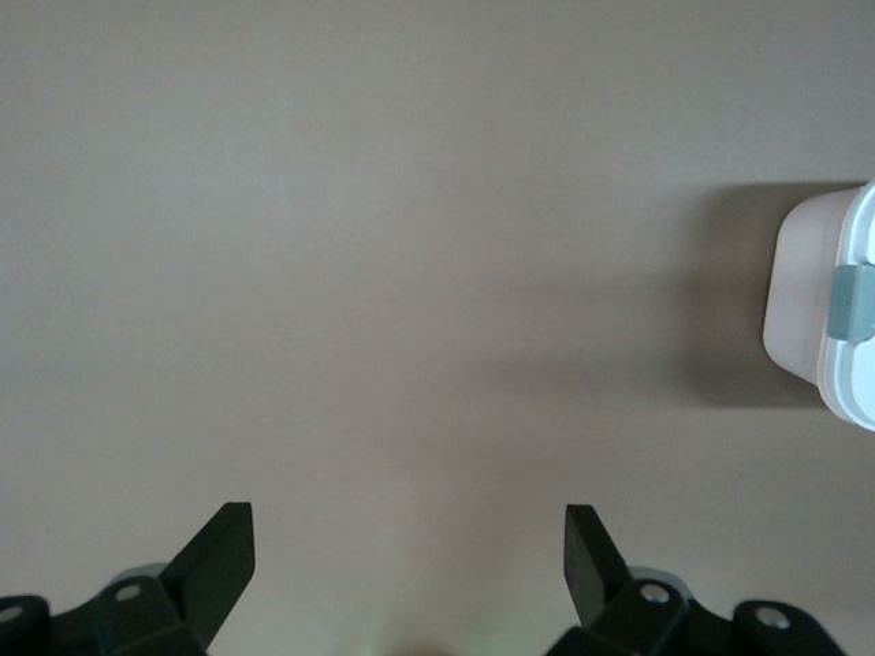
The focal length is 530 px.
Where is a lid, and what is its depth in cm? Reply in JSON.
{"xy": [845, 369], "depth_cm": 45.7}
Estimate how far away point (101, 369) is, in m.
0.616
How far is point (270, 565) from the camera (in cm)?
66.9
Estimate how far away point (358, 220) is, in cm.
58.5
